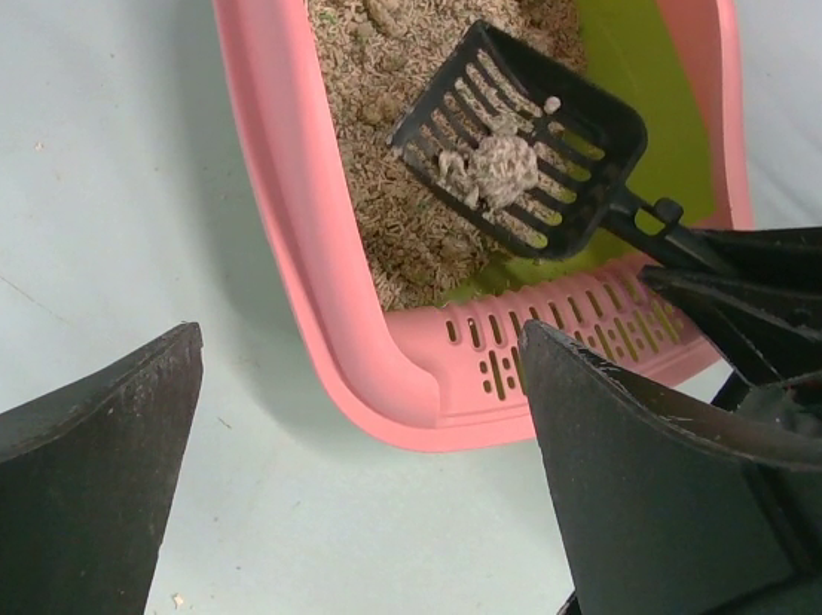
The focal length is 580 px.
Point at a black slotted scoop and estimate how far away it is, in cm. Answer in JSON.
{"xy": [586, 132], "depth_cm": 32.2}
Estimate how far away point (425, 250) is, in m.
0.380
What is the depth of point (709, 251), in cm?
29.2
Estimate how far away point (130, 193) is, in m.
0.373
